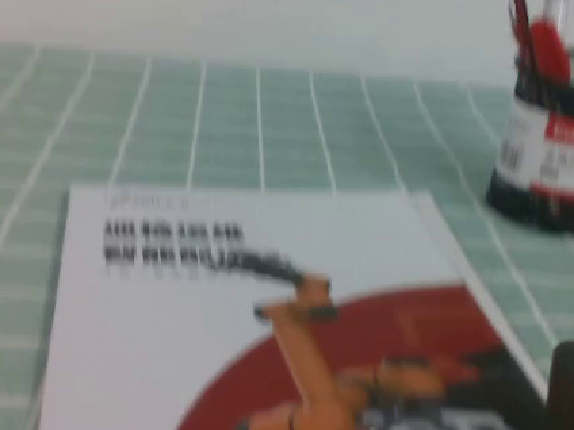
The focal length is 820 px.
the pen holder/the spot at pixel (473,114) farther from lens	the spot at pixel (473,114)
